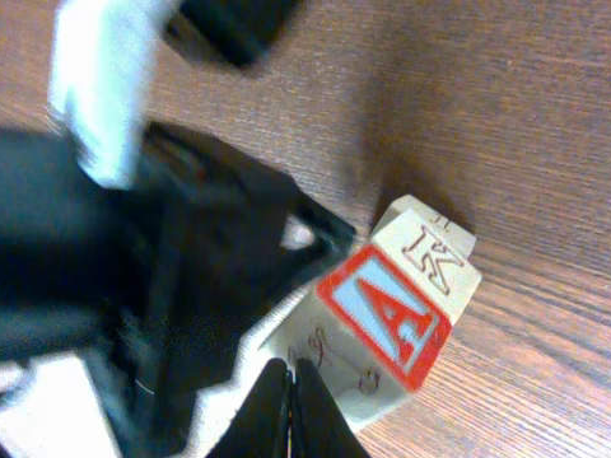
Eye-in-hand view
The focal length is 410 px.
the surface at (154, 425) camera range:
3.3 in
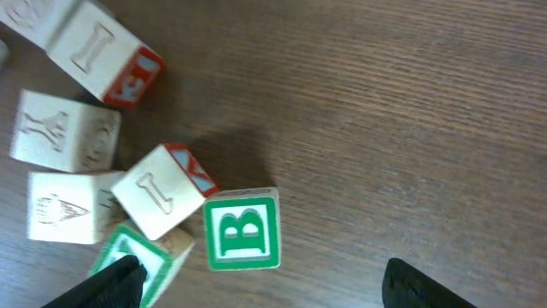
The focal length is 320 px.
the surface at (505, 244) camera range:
6.2 in
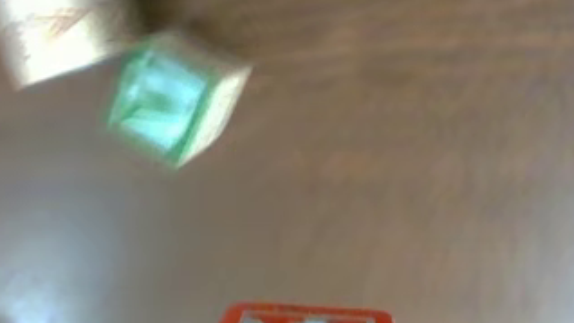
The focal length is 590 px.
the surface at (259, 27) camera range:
7.9 in
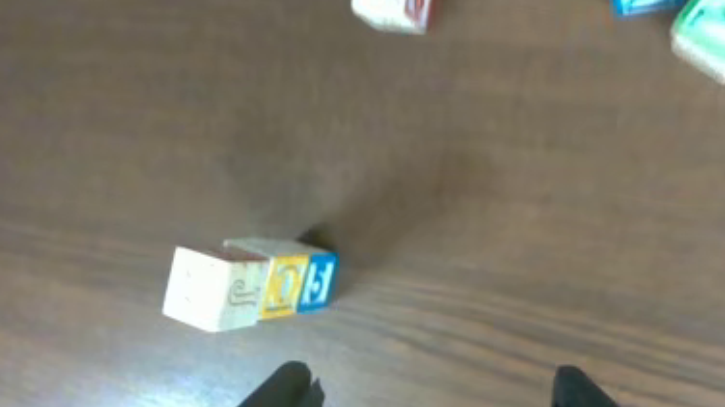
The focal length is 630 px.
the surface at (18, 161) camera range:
19.0 in
